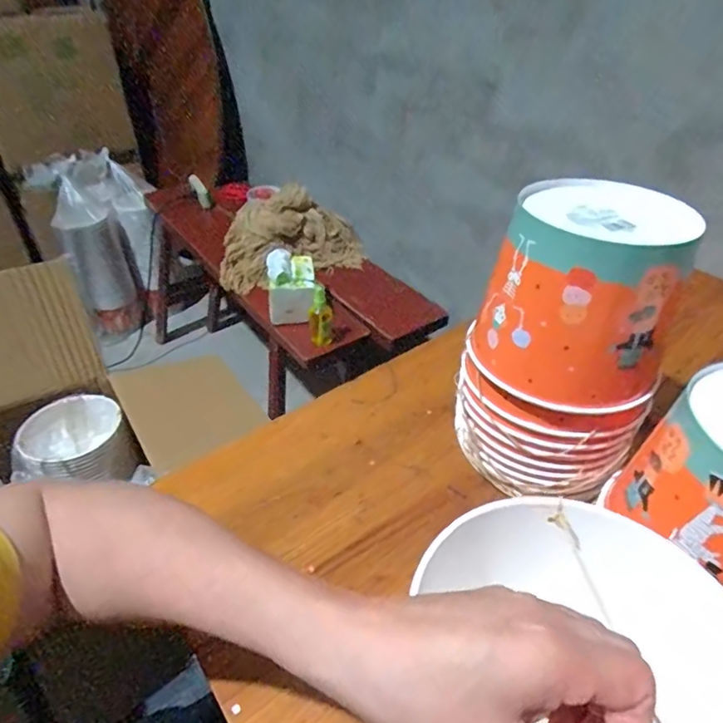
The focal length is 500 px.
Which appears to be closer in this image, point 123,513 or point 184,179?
point 123,513

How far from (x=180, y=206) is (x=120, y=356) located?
1.873ft

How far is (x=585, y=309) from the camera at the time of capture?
36.0 centimetres

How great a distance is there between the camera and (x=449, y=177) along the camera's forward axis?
4.112 ft

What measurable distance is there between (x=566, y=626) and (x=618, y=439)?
27.8 cm

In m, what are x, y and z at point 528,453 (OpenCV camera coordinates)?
(0.147, 0.081, 0.442)

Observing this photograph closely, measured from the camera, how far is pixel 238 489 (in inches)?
18.92

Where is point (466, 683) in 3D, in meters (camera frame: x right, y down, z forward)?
(0.038, 0.117, 0.183)

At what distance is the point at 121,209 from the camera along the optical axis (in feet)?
5.364

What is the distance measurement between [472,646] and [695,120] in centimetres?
84.7

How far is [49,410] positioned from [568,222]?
91.4 cm

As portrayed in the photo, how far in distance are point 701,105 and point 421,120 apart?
607 mm

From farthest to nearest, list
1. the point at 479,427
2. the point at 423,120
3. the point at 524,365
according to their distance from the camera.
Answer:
the point at 423,120 > the point at 479,427 > the point at 524,365

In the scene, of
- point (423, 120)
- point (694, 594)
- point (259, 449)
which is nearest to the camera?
point (694, 594)

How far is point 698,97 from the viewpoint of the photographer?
2.396 feet

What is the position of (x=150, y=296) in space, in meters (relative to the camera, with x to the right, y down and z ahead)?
(-0.724, -0.223, 1.727)

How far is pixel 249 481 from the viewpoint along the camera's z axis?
488mm

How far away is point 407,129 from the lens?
1.202 m

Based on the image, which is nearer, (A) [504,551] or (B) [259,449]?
(A) [504,551]

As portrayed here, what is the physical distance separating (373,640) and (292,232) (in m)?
1.083

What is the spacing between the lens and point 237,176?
5.681ft

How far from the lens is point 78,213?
150.2 cm

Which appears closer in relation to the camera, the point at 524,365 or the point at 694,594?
the point at 694,594
